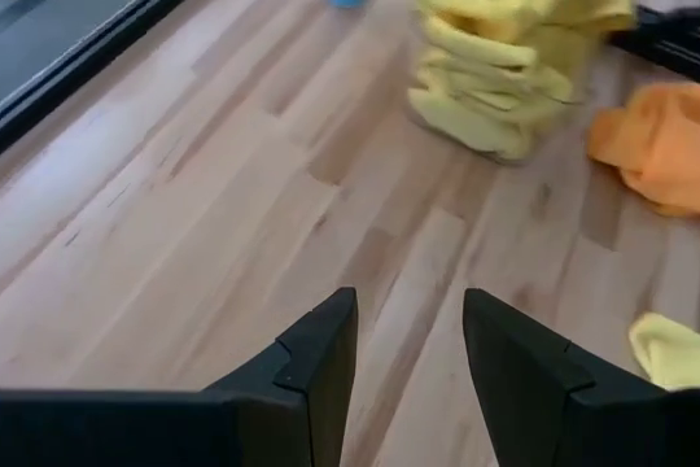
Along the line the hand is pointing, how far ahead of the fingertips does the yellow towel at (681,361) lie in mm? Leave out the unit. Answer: 195
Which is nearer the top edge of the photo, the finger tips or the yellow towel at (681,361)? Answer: The finger tips.
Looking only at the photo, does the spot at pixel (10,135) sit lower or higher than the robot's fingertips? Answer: Higher.
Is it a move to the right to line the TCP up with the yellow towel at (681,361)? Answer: Yes.
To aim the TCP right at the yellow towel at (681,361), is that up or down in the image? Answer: down
